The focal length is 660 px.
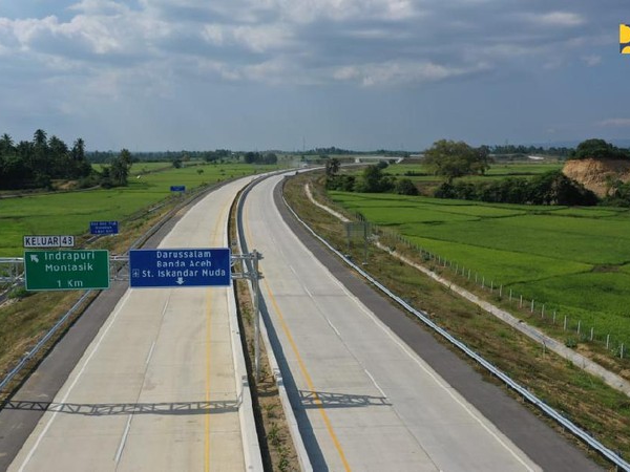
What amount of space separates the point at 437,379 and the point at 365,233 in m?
26.8

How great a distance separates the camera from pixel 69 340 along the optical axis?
30.0 m

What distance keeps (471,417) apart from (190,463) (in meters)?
9.38

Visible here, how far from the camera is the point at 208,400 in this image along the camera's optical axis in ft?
77.3

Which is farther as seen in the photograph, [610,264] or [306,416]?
[610,264]

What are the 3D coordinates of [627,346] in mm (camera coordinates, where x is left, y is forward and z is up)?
(-15076, 32587, -5360)

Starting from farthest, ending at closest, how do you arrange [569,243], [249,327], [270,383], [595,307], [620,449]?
[569,243]
[595,307]
[249,327]
[270,383]
[620,449]

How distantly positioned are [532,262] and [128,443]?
44.1m

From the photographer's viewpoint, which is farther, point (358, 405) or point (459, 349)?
point (459, 349)

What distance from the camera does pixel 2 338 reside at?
34.8 m

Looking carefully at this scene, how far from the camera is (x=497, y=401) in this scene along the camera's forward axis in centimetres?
2342

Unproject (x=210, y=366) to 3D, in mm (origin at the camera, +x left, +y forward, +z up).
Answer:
(4351, 27176, -5442)

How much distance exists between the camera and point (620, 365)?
97.1 feet

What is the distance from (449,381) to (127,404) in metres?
12.1

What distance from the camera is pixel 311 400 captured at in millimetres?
23553

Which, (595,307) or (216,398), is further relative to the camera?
(595,307)

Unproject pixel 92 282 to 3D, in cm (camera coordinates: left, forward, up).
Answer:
(887, 2587, -187)

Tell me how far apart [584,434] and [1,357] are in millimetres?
25008

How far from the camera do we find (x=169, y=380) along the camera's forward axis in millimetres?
25559

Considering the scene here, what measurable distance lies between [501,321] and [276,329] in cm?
1398

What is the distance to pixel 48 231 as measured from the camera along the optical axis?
76217 millimetres

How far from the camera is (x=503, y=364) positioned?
28.1m

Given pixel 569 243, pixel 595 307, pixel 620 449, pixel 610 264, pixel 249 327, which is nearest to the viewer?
pixel 620 449
